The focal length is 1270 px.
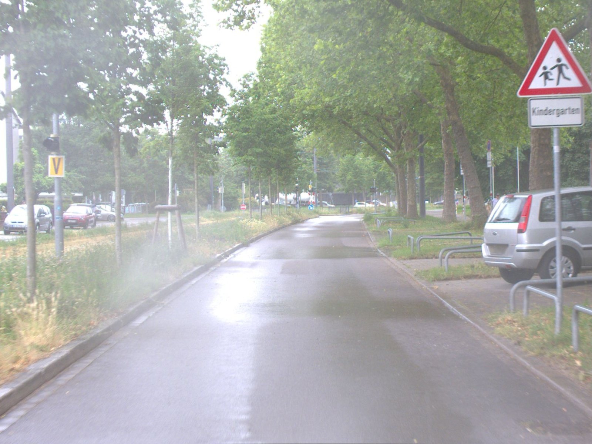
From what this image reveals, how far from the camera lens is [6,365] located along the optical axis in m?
10.6

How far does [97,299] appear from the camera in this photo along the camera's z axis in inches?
597

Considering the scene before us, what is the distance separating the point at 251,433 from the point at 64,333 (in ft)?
14.0

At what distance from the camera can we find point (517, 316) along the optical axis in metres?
14.8

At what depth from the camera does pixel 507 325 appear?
1469 cm

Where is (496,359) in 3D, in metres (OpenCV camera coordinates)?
(1.97, 1.34, 12.45)

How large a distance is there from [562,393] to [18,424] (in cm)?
441

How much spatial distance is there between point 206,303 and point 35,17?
16.8ft

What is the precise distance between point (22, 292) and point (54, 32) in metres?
3.06

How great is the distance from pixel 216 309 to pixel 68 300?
3342mm

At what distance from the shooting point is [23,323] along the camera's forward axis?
13470mm

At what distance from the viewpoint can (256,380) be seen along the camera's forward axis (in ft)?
35.4

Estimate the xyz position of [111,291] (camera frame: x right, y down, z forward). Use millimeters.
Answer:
(-2338, 868, 16105)

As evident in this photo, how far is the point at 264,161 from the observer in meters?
58.1

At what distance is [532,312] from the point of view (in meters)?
15.2

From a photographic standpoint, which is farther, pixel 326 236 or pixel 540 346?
pixel 326 236

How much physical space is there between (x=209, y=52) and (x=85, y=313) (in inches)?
863

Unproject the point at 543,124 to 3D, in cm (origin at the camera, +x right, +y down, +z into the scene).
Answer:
(272, -106, 1388)

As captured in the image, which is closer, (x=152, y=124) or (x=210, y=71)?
(x=152, y=124)

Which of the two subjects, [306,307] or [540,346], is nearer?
[540,346]

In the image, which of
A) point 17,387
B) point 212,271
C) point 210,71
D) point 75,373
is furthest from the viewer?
point 210,71

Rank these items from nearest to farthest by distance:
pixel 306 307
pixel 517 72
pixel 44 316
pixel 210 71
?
pixel 44 316
pixel 517 72
pixel 306 307
pixel 210 71

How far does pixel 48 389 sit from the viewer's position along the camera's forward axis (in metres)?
10.3
